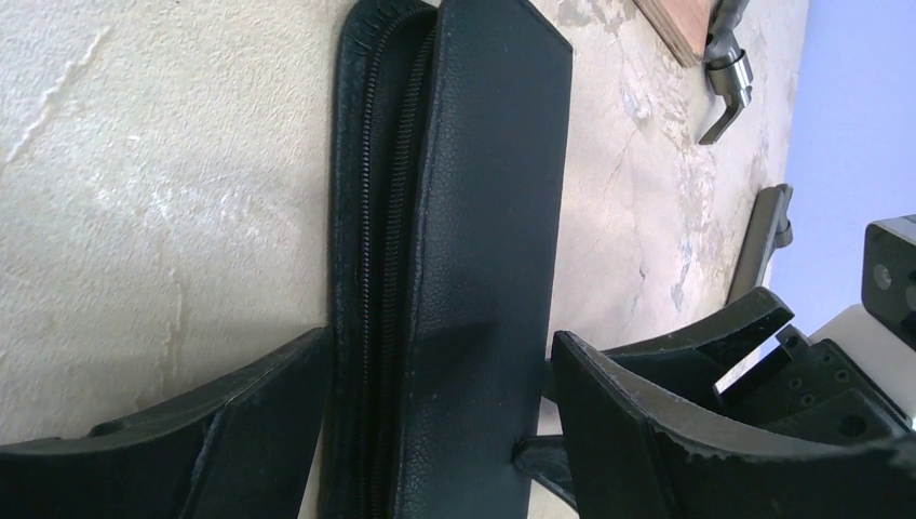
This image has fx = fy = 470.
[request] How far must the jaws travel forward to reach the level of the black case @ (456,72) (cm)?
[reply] 6.4 cm
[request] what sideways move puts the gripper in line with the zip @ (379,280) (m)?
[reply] 0.020 m left
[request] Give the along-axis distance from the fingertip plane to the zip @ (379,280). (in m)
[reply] 0.018 m
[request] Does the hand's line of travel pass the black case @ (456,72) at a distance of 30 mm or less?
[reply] nope
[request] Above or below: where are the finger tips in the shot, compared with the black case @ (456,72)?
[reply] below
